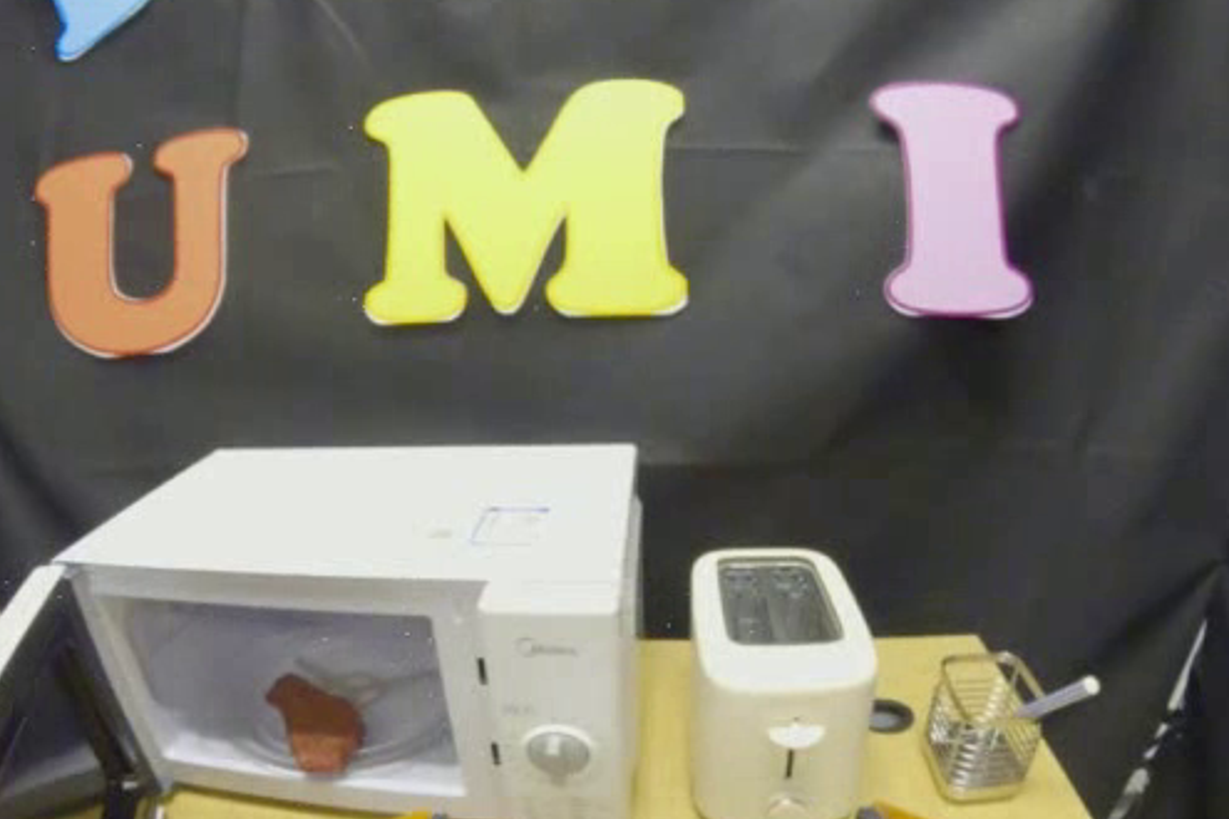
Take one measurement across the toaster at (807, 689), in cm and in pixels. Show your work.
Physical size ≈ 12.1 cm
Edges: (693, 689), (872, 689)
Size in pixels = 872 - 693 = 179 px
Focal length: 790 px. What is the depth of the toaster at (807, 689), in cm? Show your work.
Distance = focal length × physical size / size in pixels = 790 × 12.1 / 179 = 53.4 cm
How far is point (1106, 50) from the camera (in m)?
0.65
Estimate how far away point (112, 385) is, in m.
0.86
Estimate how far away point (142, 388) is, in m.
0.86
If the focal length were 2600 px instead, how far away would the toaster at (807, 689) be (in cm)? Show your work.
Distance = focal length × physical size / size in pixels = 2600 × 12.1 / 179 = 175.8 cm
